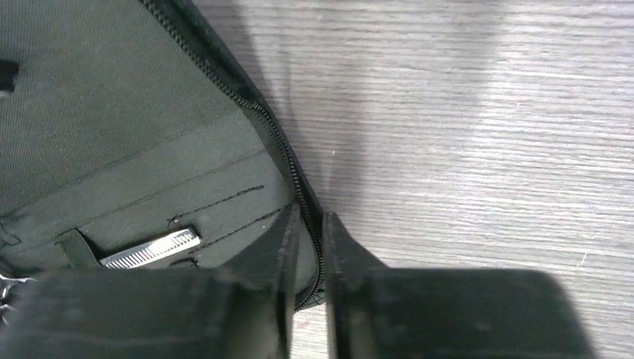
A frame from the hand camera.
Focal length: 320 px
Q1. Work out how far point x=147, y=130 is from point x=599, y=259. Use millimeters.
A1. approximately 217 millimetres

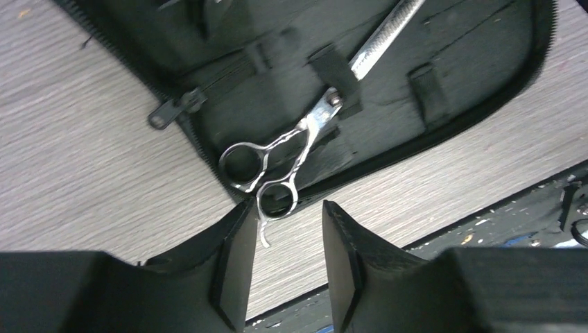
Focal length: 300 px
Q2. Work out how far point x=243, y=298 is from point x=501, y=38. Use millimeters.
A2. approximately 204 millimetres

